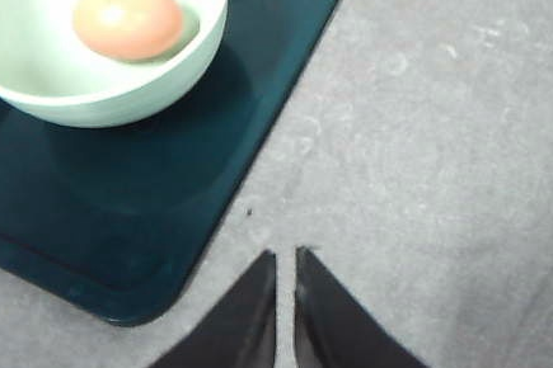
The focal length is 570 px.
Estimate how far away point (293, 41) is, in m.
0.33
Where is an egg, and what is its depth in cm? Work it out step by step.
Position in the image: (127, 20)
Edge pixels: (73, 20), (182, 20)
Size in the image = 182 - 73 = 109 px
Real size ~ 5.8 cm
Depth = focal length * real size / size in the image = 570 * 5.8 / 109 = 30.3 cm
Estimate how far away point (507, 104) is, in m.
0.30
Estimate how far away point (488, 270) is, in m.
0.26
